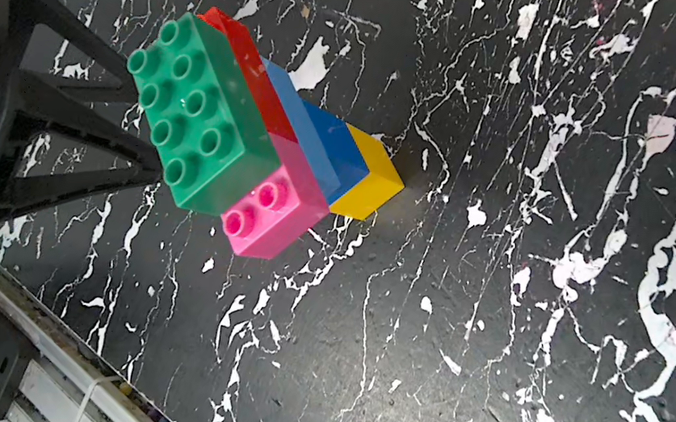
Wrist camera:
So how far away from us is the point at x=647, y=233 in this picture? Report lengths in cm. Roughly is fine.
Maybe 23 centimetres.
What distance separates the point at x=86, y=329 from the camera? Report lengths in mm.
Approximately 437 millimetres.
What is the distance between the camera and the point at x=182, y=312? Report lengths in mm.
Depth: 389 millimetres.
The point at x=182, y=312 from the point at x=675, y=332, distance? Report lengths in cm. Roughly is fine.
I'd say 30 centimetres.
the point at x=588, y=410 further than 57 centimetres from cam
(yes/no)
No.
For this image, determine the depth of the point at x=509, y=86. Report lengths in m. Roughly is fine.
I'd estimate 0.28 metres.
